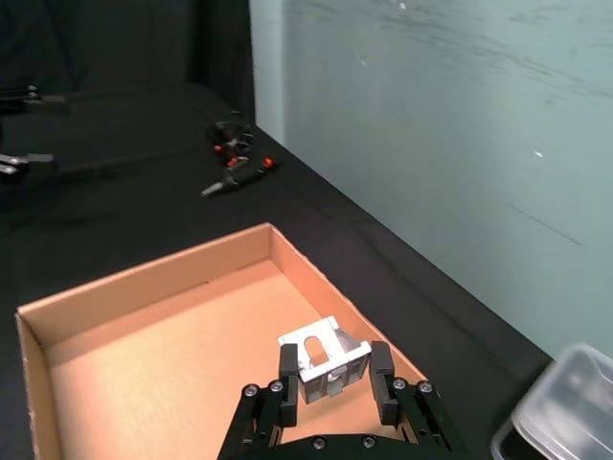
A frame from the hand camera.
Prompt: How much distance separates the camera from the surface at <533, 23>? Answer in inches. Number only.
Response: 19.0

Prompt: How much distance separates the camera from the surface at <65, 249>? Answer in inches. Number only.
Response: 14.4

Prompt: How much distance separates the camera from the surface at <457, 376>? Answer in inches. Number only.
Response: 11.1

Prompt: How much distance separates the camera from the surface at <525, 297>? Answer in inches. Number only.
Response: 23.6

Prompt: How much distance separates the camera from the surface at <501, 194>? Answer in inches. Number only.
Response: 23.1

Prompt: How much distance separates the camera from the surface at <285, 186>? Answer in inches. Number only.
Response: 19.2

